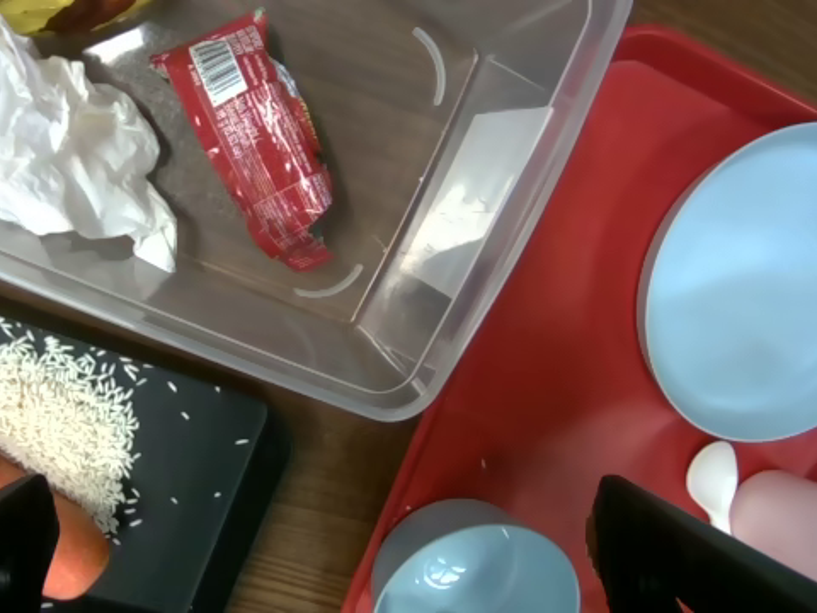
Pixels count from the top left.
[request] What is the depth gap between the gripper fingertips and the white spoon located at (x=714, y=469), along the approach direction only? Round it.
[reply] 20 centimetres from the fingertips.
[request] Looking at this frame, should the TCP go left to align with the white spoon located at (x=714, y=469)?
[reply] No.
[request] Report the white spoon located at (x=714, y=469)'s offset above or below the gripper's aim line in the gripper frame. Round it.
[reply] Go 17 centimetres down.
